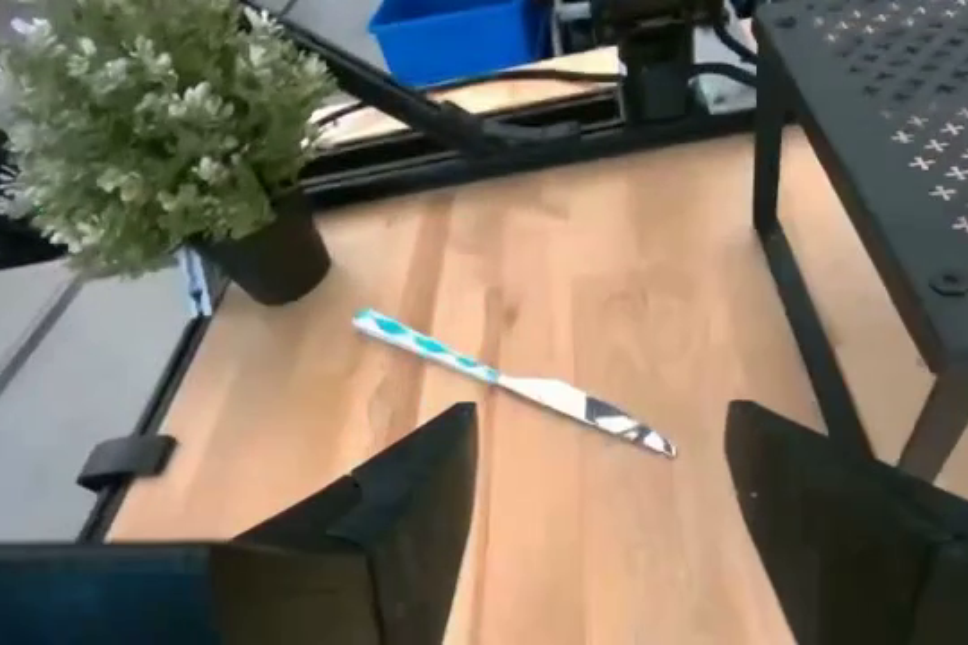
<question>How far is it, along the gripper's heading, from the fingertips to the blue-handled knife at (508, 380)? Report lengths in cm.</question>
<answer>20.6 centimetres.</answer>
<question>What left-right shift would put the TCP in line with the blue-handled knife at (508, 380)? Report lengths in cm.</question>
<answer>Left by 3.1 centimetres.</answer>
